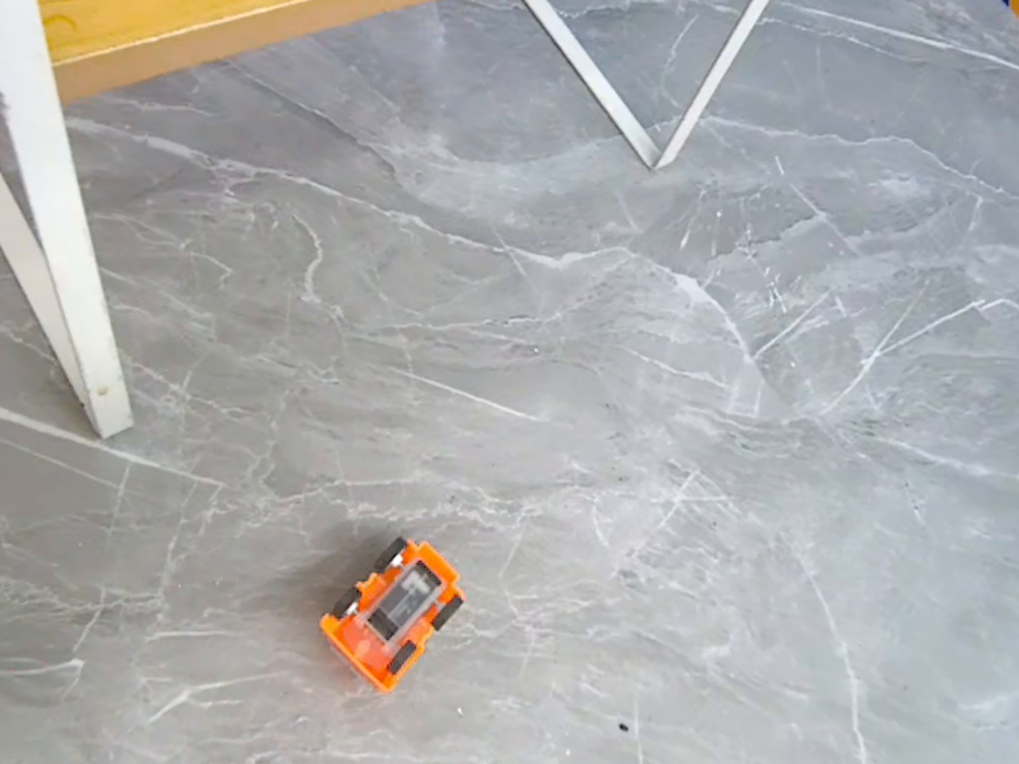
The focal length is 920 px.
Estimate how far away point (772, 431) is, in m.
0.41
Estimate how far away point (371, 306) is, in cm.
38.4
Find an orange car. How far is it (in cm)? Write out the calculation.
Pixel: (400, 605)
Edges: (350, 662), (444, 559)
Apparent span = sqrt((444 - 350)^2 + (662 - 559)^2) = 139 px
Real span: about 4.4 cm
Distance from the camera = focal length * real span / apparent span = 920 * 4.4 / 139 = 29.1 cm
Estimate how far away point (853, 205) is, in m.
0.50
